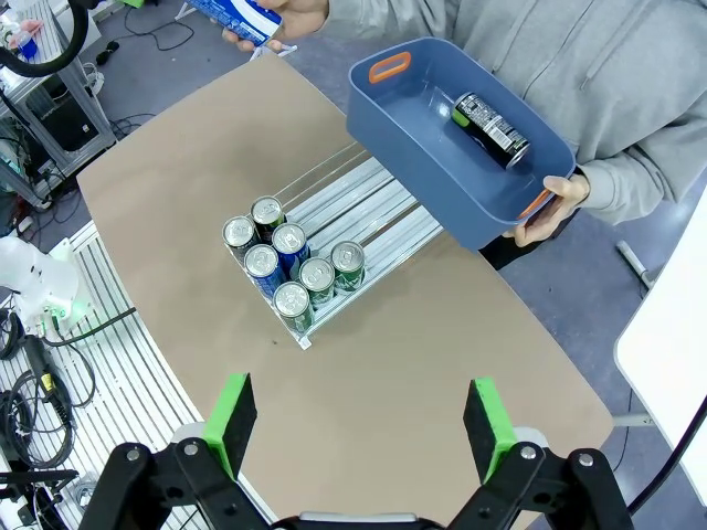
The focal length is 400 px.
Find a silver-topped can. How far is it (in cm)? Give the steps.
Pixel: (291, 300)
Endpoints: (280, 315), (309, 300)
Span in pixels = √((309 − 280)² + (315 − 300)²) = 33 px
Real span ≈ 4.7 cm
Distance = focal length × real span ÷ span in pixels = 400 × 4.7 ÷ 33 = 57.0 cm
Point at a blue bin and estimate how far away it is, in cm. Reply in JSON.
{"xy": [405, 88], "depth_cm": 55.6}
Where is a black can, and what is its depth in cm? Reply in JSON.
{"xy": [506, 146], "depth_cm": 48.8}
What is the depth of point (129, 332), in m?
0.801
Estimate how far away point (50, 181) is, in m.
1.585
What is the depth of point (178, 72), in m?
1.989
